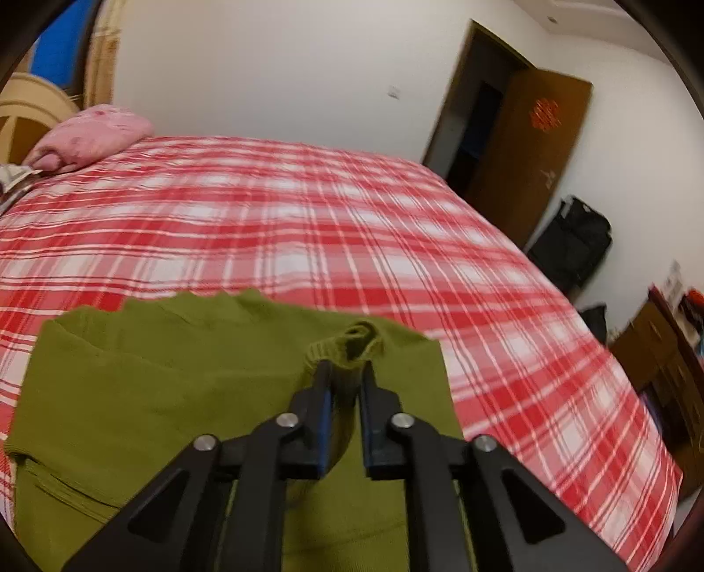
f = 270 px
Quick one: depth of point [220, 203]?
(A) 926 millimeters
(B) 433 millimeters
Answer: (B)
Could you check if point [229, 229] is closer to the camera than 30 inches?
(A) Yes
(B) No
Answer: (A)
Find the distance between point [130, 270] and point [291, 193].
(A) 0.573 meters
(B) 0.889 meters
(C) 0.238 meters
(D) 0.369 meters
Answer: (D)
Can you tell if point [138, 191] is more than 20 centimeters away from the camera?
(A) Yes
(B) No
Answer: (A)
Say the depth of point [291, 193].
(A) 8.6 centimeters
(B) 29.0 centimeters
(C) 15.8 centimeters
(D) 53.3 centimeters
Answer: (D)
